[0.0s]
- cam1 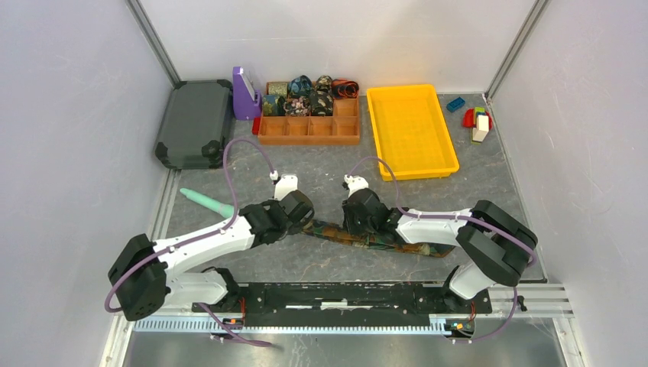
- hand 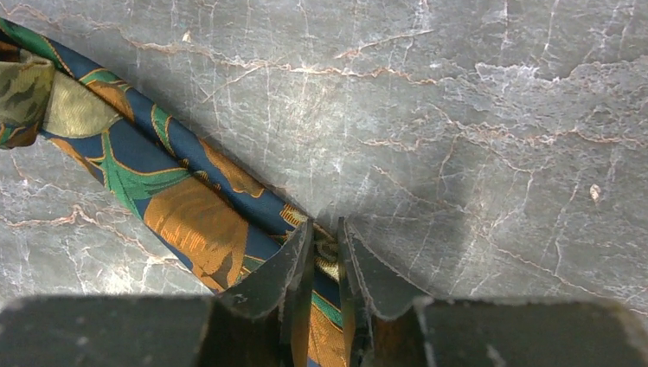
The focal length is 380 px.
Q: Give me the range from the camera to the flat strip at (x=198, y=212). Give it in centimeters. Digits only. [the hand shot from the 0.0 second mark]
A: 15.3
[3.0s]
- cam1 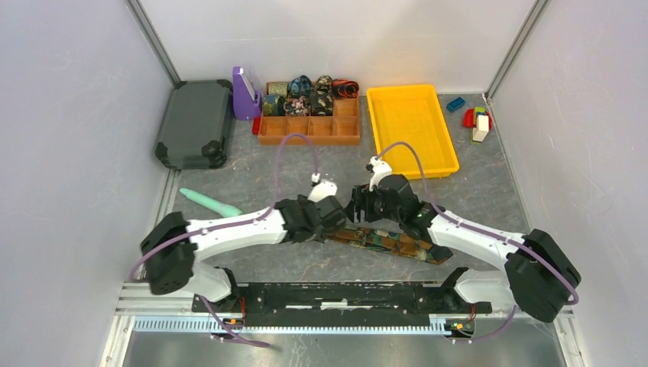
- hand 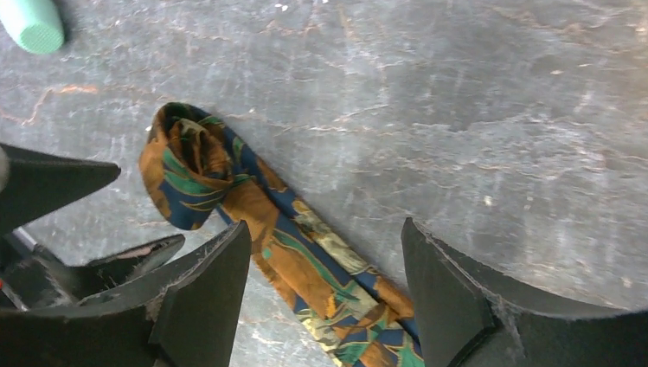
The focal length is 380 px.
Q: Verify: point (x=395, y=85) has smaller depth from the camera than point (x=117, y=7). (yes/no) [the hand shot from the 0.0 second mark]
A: Yes
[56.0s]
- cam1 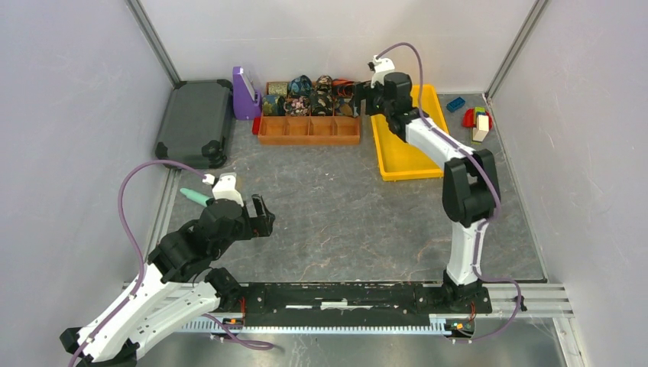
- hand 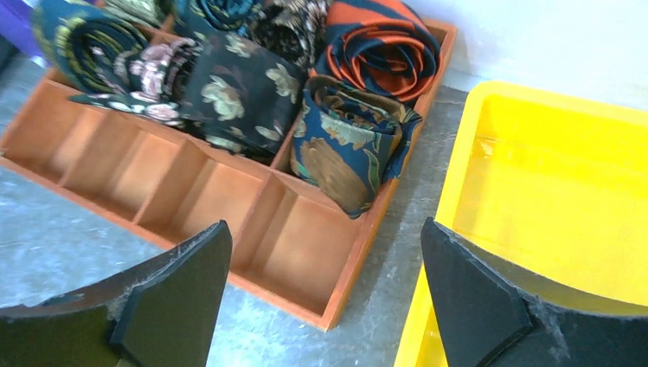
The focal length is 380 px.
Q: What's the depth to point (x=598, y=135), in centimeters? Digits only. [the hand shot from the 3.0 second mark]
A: 18.3
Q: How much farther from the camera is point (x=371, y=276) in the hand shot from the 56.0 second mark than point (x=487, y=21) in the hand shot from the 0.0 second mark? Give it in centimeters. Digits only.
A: 17.3
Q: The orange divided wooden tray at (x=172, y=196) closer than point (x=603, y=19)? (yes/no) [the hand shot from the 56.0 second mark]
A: No
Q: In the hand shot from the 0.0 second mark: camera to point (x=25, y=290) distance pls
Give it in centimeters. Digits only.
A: 20.7
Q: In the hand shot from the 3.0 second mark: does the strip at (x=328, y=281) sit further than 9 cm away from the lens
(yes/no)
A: Yes
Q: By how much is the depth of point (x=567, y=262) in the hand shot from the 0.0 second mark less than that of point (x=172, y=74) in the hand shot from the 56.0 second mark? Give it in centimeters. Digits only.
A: 16.8
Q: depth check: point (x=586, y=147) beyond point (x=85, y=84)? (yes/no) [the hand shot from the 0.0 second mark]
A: No
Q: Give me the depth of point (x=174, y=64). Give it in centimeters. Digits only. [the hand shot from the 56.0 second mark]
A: 30.2
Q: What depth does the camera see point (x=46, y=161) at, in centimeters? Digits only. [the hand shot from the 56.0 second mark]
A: 37.3
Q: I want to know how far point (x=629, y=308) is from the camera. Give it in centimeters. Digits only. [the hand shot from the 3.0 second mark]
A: 18.0
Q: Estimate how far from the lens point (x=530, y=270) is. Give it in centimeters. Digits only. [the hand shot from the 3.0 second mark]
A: 19.4
